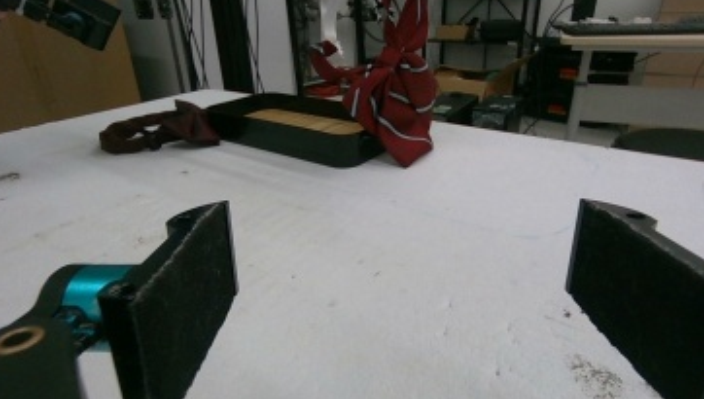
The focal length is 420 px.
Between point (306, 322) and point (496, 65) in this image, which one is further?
point (496, 65)

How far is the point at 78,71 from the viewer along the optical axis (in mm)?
1714

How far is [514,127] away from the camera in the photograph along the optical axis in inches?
70.04

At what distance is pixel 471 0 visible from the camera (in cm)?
305.0

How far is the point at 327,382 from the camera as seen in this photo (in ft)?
0.54

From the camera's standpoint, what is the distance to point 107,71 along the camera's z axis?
1.80 m

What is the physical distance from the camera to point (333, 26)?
14.30 inches

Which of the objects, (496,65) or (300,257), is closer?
(300,257)

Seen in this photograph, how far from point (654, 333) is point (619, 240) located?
0.02 meters

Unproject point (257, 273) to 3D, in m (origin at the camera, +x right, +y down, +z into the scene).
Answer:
(-0.051, 0.040, 0.230)

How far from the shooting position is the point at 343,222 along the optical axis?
27.7 centimetres

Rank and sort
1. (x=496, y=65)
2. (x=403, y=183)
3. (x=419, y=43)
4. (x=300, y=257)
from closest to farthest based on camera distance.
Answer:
1. (x=300, y=257)
2. (x=403, y=183)
3. (x=419, y=43)
4. (x=496, y=65)

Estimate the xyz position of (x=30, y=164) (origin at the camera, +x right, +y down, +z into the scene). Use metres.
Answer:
(-0.306, -0.033, 0.404)

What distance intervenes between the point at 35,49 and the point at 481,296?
1950 millimetres

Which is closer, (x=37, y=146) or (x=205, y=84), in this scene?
(x=37, y=146)

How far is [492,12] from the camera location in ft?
9.86

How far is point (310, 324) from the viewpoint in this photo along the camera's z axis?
0.19 m

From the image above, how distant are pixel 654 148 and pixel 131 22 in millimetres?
2296

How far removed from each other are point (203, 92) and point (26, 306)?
0.53m

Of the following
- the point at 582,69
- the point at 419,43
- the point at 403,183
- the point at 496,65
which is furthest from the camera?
the point at 496,65

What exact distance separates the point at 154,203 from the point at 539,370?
27.5cm

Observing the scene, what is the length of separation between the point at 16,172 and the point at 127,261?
0.756 feet

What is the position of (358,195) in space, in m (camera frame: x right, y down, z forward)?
(0.005, -0.003, 0.313)
